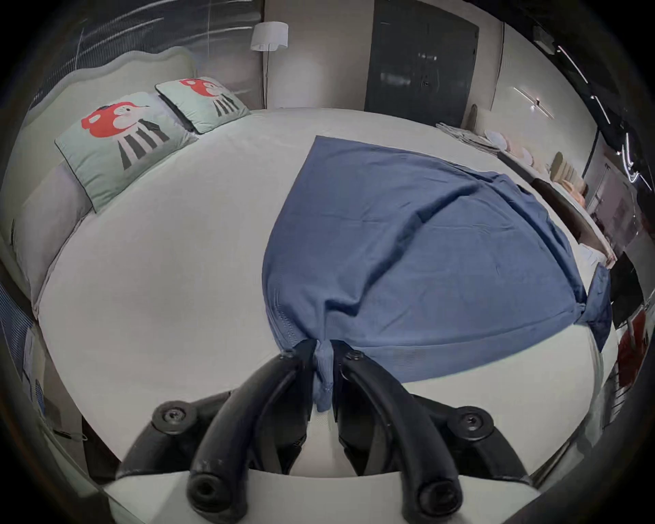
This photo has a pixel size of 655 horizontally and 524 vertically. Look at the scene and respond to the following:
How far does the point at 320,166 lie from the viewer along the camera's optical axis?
29.4 cm

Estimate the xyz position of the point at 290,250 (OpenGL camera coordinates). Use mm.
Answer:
(-35, 10, -177)

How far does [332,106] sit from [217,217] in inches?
106.92

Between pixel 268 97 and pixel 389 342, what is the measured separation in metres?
2.997

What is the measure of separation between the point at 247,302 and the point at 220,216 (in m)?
0.127

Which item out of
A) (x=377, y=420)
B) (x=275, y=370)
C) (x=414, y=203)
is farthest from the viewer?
(x=414, y=203)

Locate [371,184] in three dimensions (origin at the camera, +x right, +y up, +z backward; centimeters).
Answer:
(6.3, 11.1, -26.1)

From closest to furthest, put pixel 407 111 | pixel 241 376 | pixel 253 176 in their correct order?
pixel 241 376, pixel 253 176, pixel 407 111

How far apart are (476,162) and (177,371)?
84.9cm

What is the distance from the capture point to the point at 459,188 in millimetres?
270

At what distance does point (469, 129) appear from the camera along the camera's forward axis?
6.056ft

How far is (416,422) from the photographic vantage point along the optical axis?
0.043 m

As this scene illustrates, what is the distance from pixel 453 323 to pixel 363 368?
112 mm

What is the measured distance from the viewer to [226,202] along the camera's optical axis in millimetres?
224

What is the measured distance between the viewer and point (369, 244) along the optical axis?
0.181m

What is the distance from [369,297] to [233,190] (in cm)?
23.1

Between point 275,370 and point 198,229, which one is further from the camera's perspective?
point 198,229

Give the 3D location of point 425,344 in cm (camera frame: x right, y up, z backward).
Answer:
(7.5, -6.4, -12.9)

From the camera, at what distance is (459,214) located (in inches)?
9.12

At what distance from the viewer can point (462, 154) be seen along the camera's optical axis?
507 millimetres

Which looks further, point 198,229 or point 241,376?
point 198,229

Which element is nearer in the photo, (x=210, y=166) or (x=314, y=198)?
(x=314, y=198)

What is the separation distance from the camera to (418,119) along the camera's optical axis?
79.92 inches
